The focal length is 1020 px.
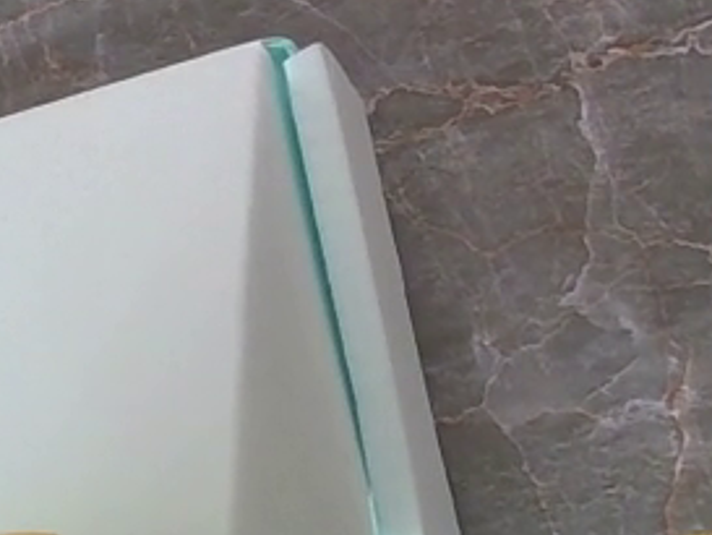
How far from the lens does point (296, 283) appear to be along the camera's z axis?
139mm

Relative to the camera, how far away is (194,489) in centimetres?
11.3

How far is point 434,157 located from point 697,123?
0.153 feet

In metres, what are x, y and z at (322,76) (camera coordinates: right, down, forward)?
(-0.005, -0.029, 0.152)

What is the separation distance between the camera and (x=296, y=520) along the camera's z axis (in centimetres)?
12.2

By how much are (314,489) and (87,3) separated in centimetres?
12.4

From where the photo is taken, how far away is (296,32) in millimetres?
195

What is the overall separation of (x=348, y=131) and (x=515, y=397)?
2.25 inches

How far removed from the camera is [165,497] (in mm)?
113

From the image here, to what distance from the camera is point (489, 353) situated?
182mm

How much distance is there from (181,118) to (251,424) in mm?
51

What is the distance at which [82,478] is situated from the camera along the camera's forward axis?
0.384 feet

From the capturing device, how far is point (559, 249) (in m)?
0.180

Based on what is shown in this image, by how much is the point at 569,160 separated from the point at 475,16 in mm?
32

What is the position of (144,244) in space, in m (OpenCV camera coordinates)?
(-0.028, -0.003, 0.137)

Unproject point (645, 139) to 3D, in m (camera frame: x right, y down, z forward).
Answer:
(0.051, -0.023, 0.177)

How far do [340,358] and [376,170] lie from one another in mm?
49

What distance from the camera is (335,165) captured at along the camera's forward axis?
15.0 centimetres
